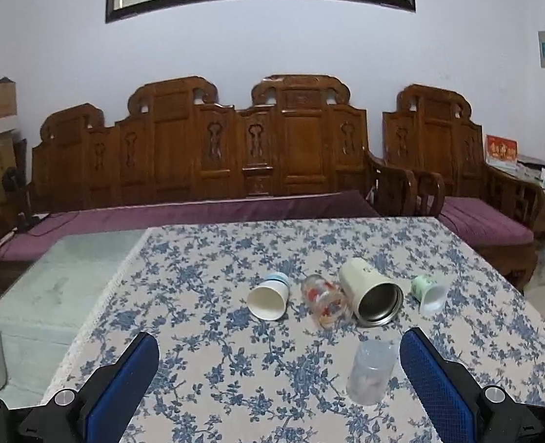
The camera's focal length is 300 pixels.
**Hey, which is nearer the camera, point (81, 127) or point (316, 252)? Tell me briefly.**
Looks like point (316, 252).

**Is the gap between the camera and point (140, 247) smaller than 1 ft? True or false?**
false

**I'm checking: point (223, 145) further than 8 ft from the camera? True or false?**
false

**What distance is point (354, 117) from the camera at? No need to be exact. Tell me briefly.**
Roughly 5 ft.

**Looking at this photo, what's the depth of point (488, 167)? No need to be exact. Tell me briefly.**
The camera is 5 ft from point (488, 167).

